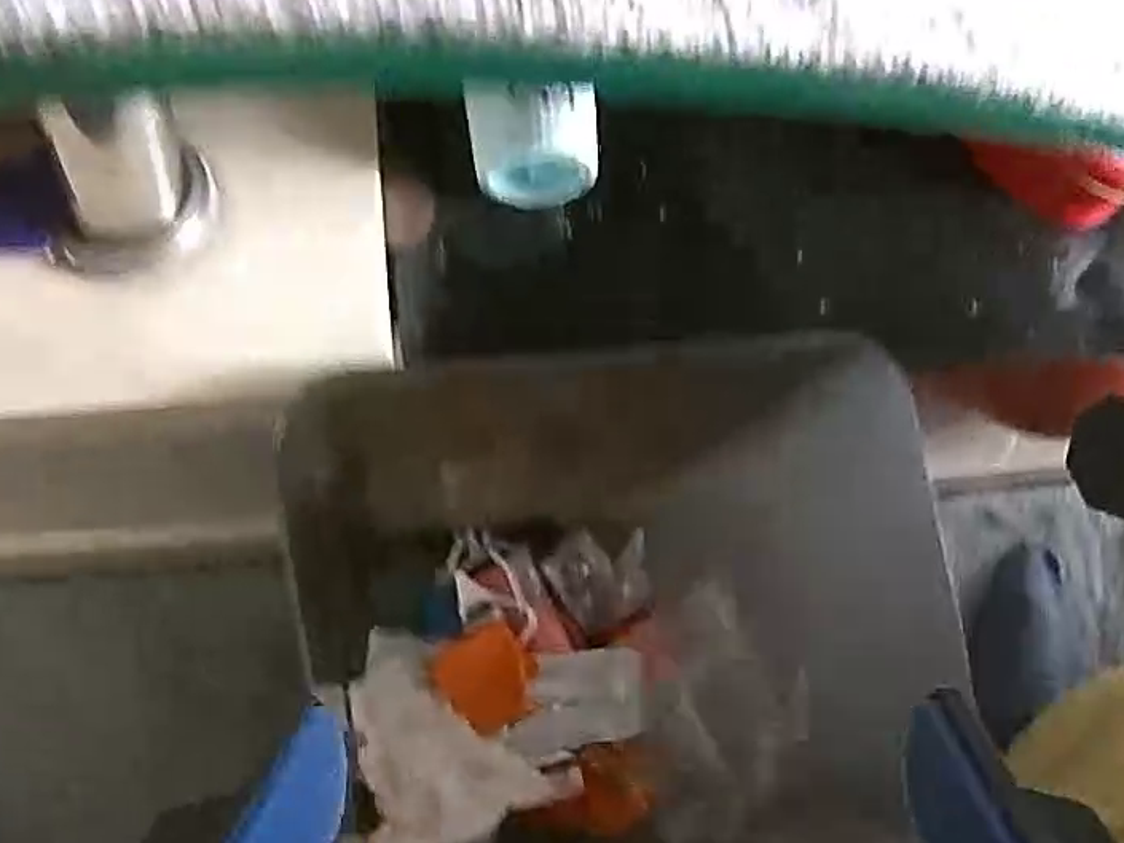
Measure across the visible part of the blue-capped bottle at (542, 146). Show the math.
True span ≈ 3.9 cm
Edge pixels: (469, 146), (598, 146)
Apparent span = 598 - 469 = 129 px
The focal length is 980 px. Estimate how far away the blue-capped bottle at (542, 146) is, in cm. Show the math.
Distance from the camera = focal length × true span / apparent span = 980 × 3.9 / 129 = 29.6 cm
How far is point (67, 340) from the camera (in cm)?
24.1
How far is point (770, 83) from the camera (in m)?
0.135
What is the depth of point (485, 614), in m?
0.439
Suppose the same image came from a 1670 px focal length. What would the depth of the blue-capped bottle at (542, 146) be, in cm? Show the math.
Distance from the camera = focal length × true span / apparent span = 1670 × 3.9 / 129 = 50.5 cm
